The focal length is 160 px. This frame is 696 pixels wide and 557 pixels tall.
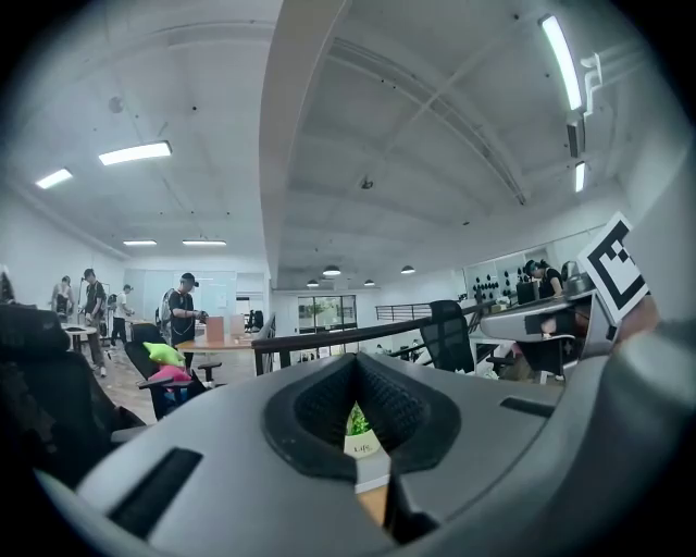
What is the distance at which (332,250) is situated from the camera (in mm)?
6049

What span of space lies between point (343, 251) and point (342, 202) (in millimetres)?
2722

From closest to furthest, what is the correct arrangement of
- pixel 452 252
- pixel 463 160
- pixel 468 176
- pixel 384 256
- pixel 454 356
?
pixel 454 356 → pixel 463 160 → pixel 468 176 → pixel 452 252 → pixel 384 256

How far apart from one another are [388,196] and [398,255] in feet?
12.03

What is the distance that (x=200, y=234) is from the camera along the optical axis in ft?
12.77

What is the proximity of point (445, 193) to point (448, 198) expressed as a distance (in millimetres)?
286

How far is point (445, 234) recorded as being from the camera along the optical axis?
208.24 inches

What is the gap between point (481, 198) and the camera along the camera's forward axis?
344.1 centimetres

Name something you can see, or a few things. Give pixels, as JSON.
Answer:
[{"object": "pot", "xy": [361, 440]}]

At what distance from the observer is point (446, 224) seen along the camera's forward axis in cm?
502.3

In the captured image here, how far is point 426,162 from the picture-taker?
2.50m

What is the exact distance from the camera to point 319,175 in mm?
2773

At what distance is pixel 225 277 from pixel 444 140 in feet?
19.63

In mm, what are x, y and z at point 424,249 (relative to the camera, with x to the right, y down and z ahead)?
(2859, -978, 5964)

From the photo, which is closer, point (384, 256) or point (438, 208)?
point (438, 208)

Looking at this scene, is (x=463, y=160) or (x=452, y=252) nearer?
(x=463, y=160)

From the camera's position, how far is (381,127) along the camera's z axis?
1.86 m

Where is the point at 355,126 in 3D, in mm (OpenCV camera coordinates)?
(67, -2088, 1845)
